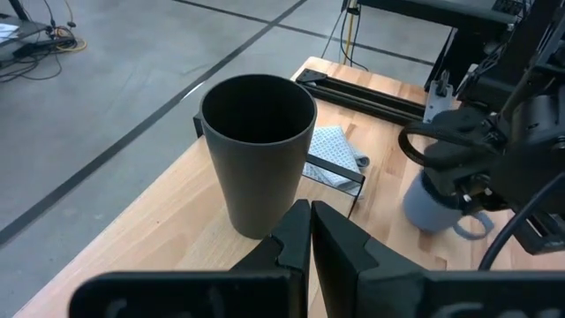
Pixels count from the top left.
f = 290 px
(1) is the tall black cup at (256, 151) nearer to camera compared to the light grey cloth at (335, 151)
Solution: Yep
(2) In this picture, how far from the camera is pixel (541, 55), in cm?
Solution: 21.1 cm
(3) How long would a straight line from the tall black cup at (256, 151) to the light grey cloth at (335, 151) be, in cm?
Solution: 33.5 cm
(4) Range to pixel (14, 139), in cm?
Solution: 152.0 cm
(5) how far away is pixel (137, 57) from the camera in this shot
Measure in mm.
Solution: 2191 mm
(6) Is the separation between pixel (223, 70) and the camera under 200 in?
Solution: Yep
